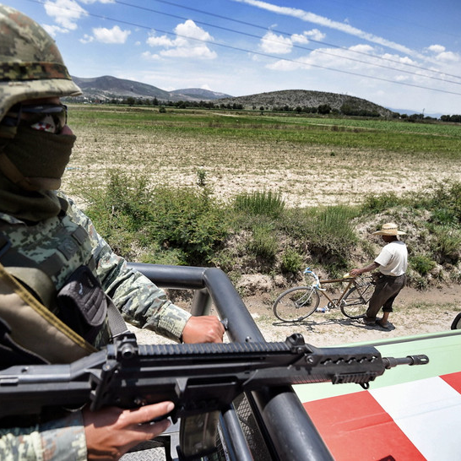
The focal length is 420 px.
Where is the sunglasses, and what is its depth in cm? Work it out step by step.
Pixel: (38, 116)
Opposite edges: (3, 117), (67, 117)
Size in pixels = 67 − 3 = 64 px
Actual size ≈ 11.7 cm
Distance from the camera = focal length × actual size / size in pixels = 420 × 11.7 / 64 = 76.8 cm
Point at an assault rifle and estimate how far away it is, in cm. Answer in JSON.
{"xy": [143, 379], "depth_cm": 67.3}
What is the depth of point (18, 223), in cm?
75.7
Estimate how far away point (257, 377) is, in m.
0.707
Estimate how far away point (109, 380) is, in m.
0.650
